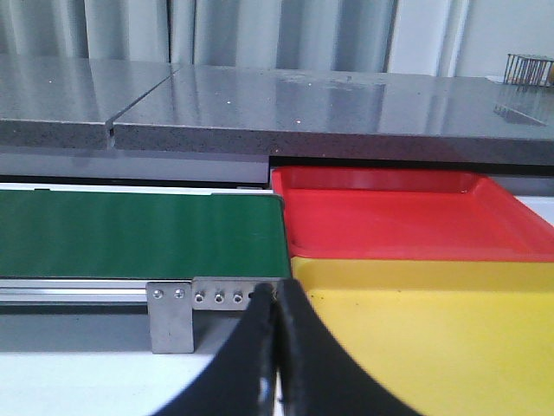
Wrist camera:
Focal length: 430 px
Tell me the distance from the viewpoint to pixel column 536, row 29. 113.2cm
what depth is pixel column 199, row 333 at 36.7cm
Would you say pixel column 505, row 337 is behind pixel column 490, row 48, depth-wise, from the camera's view? True or false? false
camera distance: pixel column 202, row 392 less than pixel column 435, row 274? True or false? true
Give me the range from the camera to pixel column 521, row 132. 63.8cm
I want to know how far pixel column 199, row 333 is from pixel column 435, row 274. 23.5cm
